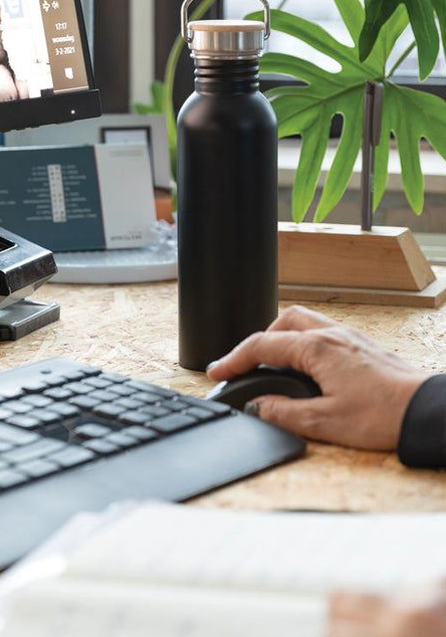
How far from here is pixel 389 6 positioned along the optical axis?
1.26 metres

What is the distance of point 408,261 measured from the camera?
4.23 ft

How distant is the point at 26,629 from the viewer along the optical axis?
0.48m

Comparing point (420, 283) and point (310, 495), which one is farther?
point (420, 283)

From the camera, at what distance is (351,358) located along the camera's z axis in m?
0.85

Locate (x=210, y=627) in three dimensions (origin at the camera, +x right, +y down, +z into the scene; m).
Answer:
(-0.01, 0.12, 0.47)

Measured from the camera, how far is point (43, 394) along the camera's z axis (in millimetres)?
839

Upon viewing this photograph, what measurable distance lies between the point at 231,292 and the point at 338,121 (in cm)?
147

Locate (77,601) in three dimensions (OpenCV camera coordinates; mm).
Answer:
(-61, 119, 493)

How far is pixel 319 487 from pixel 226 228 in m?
0.29

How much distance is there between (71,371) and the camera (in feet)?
2.90

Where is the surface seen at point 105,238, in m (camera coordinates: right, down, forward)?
(-0.14, -0.10, 1.42)

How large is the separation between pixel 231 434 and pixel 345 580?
11.9 inches

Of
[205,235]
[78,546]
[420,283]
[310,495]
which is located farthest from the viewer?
[420,283]

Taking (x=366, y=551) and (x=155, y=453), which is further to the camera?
(x=155, y=453)

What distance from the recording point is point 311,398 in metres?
0.84

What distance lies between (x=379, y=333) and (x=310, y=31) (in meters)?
0.42

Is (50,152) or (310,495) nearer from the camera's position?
(310,495)

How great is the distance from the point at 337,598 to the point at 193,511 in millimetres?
143

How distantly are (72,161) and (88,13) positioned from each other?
0.41m

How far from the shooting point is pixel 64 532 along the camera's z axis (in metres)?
0.60

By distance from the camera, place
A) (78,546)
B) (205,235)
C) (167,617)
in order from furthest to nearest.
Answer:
(205,235), (78,546), (167,617)

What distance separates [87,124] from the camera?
161 cm
